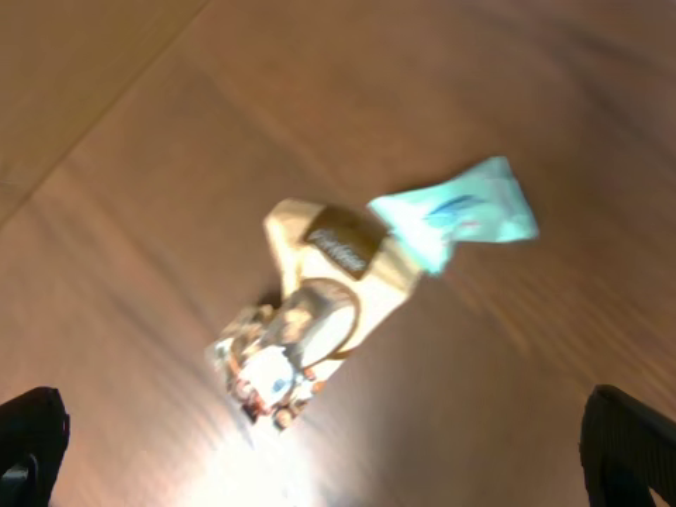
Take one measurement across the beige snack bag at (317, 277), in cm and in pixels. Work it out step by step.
Actual size: about 20.5 cm
Endpoints: (224, 378), (370, 221)
Size in the image = sqrt((370 - 224)^2 + (378 - 221)^2) = 214 px
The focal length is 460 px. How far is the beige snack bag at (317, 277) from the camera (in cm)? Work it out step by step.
Distance = focal length * actual size / size in the image = 460 * 20.5 / 214 = 44.1 cm
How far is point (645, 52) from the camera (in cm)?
43.0
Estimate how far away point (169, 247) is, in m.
0.50
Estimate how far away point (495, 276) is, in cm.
42.8
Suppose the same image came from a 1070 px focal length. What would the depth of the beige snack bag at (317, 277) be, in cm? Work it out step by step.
Distance = focal length * actual size / size in the image = 1070 * 20.5 / 214 = 102.5 cm
